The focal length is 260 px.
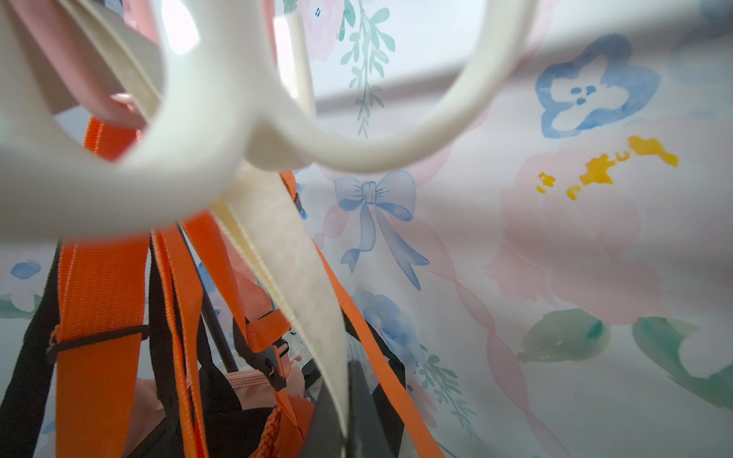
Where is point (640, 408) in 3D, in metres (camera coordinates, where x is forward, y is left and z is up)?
(0.220, -0.249, -0.143)

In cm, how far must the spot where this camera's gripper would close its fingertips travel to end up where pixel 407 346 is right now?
34.4

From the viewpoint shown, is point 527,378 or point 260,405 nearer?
point 527,378

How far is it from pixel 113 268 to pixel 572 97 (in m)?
0.326

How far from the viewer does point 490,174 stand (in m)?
0.242

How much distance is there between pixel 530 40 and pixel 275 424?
43.3 cm

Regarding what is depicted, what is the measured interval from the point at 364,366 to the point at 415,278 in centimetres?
22.2

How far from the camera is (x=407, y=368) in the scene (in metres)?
0.420

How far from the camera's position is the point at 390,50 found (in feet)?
0.897

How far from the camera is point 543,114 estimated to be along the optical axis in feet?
0.663

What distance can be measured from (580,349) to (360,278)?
10.92 inches

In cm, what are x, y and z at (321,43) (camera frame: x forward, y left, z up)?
(33.6, 3.7, 22.7)

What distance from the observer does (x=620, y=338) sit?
0.214 metres

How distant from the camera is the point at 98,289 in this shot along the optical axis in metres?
0.149

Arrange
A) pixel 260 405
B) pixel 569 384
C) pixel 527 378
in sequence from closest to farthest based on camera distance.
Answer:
1. pixel 569 384
2. pixel 527 378
3. pixel 260 405

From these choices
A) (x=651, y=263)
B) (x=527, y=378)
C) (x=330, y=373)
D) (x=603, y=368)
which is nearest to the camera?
(x=330, y=373)

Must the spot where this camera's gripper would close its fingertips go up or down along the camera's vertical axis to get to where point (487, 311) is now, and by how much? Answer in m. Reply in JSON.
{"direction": "down", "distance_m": 0.036}

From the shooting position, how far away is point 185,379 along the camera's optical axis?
0.119 metres

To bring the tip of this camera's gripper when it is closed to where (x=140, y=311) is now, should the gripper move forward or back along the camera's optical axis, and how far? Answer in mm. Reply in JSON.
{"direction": "forward", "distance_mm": 71}

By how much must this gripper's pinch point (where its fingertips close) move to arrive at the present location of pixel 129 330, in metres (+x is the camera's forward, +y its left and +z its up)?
(0.067, 0.140, -0.009)

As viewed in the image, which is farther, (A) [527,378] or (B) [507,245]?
(A) [527,378]

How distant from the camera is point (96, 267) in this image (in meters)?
0.146

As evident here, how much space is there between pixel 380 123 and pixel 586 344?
0.956 feet

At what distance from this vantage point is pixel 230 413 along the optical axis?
32.2 centimetres

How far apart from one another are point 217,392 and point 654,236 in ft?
1.460

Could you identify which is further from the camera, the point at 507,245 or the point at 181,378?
the point at 507,245

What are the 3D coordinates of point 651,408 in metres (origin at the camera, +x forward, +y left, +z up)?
(0.214, -0.252, -0.139)
